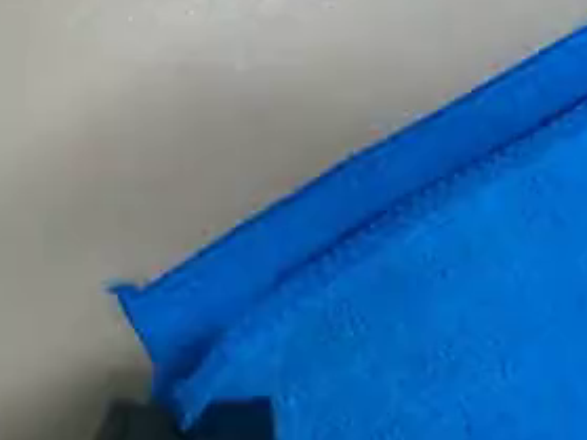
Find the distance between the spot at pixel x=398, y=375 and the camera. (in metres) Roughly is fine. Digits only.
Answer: 0.20
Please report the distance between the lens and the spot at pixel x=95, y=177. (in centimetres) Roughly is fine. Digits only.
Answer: 21
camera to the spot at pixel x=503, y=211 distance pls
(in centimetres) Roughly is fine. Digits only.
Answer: 20
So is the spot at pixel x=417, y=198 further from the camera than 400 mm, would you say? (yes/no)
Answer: no
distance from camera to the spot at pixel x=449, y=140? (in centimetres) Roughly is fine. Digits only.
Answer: 21
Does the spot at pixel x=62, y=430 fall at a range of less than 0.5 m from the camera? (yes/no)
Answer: yes
